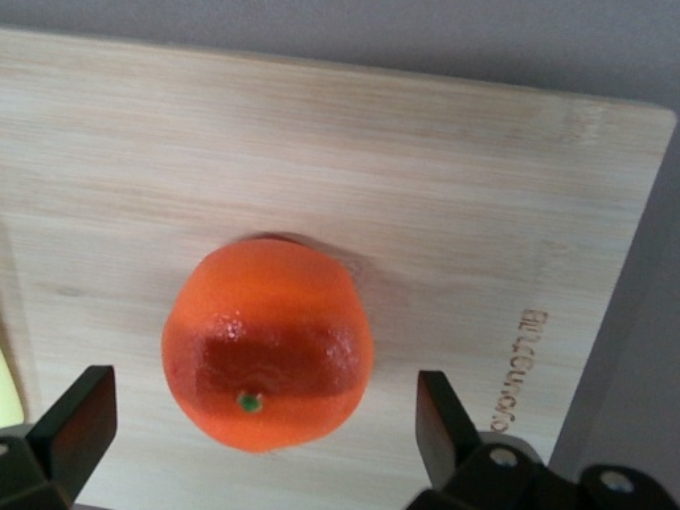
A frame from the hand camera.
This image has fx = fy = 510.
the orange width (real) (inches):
2.7
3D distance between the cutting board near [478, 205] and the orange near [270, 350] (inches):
3.7
